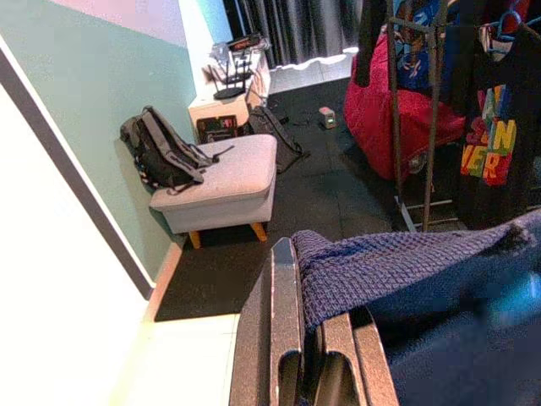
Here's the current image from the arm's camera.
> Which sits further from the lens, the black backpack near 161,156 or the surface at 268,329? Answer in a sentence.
The black backpack near 161,156, it's more distant.
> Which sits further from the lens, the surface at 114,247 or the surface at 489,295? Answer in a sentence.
The surface at 114,247, it's more distant.
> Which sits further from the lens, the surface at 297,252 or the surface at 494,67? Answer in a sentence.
The surface at 494,67, it's more distant.
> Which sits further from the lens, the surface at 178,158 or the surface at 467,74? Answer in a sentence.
The surface at 178,158, it's more distant.
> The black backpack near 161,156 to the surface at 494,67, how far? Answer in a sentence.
It comes to 1052 mm.
